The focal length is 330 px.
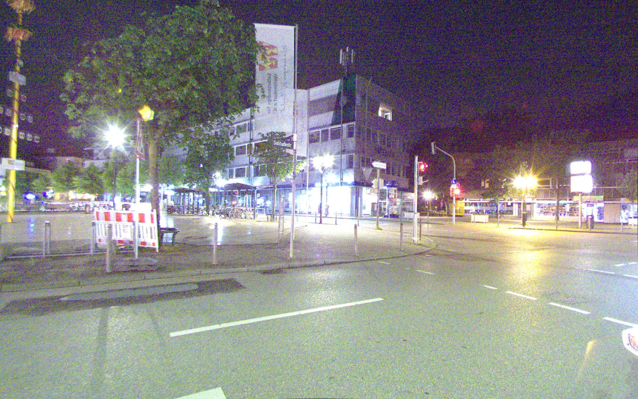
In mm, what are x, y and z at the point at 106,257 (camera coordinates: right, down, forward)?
(-4985, 1246, 7580)

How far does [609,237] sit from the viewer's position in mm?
16942

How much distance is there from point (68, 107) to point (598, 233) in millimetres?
25643

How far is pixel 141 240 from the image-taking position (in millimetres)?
8785

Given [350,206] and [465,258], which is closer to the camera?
[465,258]

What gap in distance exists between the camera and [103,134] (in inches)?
349

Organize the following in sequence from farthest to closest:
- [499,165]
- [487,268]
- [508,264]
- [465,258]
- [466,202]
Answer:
1. [466,202]
2. [499,165]
3. [465,258]
4. [508,264]
5. [487,268]

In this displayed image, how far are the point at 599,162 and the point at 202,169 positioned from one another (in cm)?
4899

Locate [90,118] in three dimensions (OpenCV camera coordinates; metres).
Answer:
(-5.89, -2.03, 8.32)

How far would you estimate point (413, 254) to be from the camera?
9913mm

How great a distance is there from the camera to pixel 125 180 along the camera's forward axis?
55.5 metres

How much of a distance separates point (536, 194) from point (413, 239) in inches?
1764

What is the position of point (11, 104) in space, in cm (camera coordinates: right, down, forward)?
(-1734, -524, 1832)

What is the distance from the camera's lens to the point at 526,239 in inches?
607

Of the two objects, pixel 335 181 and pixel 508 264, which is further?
pixel 335 181

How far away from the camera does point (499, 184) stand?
46028 mm

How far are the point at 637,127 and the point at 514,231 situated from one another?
136 ft

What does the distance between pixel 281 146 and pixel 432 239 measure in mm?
8678

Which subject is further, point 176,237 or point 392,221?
point 392,221

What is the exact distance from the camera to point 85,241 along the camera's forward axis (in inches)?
351

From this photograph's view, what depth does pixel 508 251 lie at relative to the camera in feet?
35.6

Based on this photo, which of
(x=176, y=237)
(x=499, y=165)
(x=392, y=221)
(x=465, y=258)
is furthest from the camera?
(x=499, y=165)

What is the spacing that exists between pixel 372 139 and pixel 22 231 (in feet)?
118
